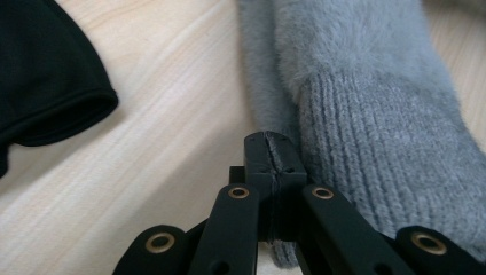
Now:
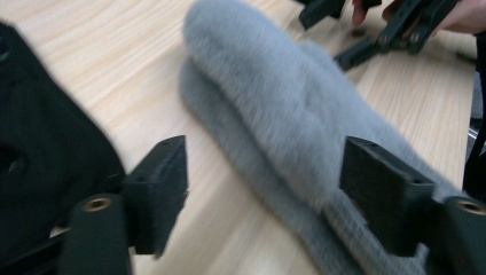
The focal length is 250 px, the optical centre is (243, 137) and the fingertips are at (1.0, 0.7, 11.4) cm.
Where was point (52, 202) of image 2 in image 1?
[7, 104]
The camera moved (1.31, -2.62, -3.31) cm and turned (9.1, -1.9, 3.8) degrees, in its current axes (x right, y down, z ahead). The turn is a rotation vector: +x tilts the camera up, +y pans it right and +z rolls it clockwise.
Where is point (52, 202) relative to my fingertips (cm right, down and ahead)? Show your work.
In image 1: (7, 104)
Lens distortion: small
Corrected for the turn = (7, 104) rotated by (-9.1, 1.9, -3.8) degrees = (23, 159)
Shift in y = 159 - 202 = -43 px
Pixels from centre = 159 - 137 = 22 px
Depth = (focal length * move down - pixels from centre * move ahead) / shift = (250 * (-2.62) - 22 * (-3.31)) / (-43) = (-655 - (-72.82)) / (-43) = -582.18 / (-43) = 13.5 cm
Right of the camera: about -10.5 cm
Down from the camera: about 3.5 cm
From the fingertips = (right, down, depth) - fingertips = (-10.5, 3.5, 13.5) - (1.0, 0.7, 11.4) = (-11.5, 2.8, 2.1) cm
Between the fingers? no
